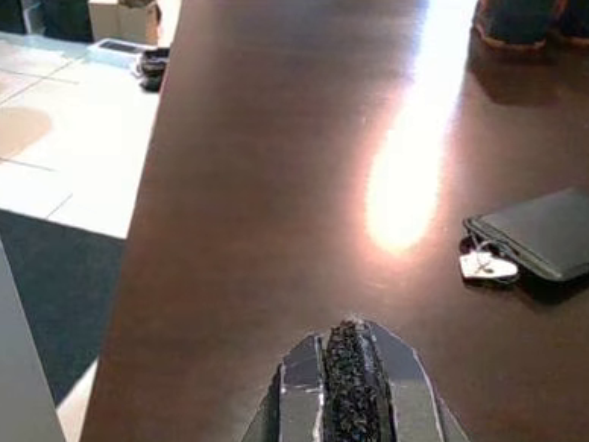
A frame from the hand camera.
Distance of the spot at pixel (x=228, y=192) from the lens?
15.1 in

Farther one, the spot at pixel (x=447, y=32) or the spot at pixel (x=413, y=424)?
The spot at pixel (x=447, y=32)

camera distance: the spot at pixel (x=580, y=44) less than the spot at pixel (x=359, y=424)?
No

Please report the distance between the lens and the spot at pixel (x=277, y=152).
16.8 in

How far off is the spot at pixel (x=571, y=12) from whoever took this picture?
24.3 in

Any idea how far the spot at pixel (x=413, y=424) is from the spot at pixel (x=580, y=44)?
24.6 in

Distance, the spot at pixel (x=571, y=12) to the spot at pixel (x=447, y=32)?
4.5 in

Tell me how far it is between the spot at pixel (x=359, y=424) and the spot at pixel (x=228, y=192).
12.3 in

